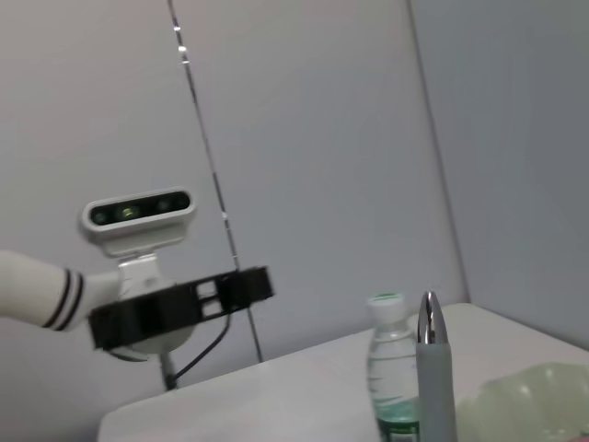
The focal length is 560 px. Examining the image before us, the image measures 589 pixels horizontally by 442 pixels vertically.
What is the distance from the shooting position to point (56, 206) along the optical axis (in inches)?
30.52

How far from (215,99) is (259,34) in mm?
117

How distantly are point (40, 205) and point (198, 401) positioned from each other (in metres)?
0.345

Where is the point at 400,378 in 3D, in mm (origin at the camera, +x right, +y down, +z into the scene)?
(82, 127, 458)

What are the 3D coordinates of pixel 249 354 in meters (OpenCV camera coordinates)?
(-0.080, 0.208, 0.880)

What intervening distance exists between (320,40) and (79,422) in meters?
0.659

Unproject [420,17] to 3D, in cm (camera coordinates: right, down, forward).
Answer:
(17.9, -30.8, 84.2)

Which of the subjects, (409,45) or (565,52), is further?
(409,45)

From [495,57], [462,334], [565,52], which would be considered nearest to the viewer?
[565,52]

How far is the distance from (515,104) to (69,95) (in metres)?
0.591

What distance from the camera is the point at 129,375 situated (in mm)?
815

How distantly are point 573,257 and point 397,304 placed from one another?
1.089ft

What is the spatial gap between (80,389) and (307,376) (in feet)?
1.057

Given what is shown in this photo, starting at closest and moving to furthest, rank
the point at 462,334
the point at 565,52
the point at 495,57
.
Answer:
the point at 565,52
the point at 495,57
the point at 462,334

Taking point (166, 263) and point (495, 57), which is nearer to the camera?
point (495, 57)

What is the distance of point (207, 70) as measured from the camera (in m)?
0.818

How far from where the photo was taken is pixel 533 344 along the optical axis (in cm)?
72.7

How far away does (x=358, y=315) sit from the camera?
91.1 centimetres

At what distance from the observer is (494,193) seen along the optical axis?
0.786 m

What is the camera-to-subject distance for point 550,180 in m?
0.676

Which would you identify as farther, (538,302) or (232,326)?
(232,326)

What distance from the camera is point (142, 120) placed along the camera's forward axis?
803 mm

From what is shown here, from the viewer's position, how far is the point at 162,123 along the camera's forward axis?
0.811 meters
